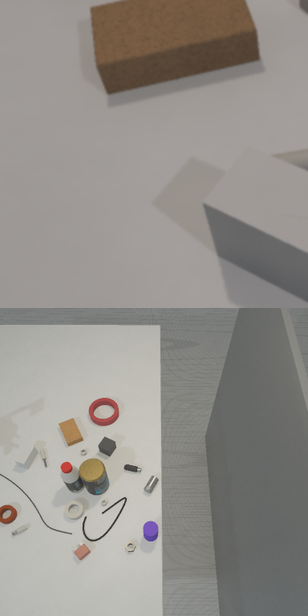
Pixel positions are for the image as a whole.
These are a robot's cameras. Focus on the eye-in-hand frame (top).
the block at pixel <303, 232> distance from lens:
202mm
lens-to-box at pixel <172, 35> distance:
322mm
the spot at <261, 287> z distance from camera:
235mm
line length the spot at <212, 33> to the block at pixel <303, 232>:
148mm
farthest of the spot at <212, 33> and the spot at <261, 284>:
the spot at <212, 33>
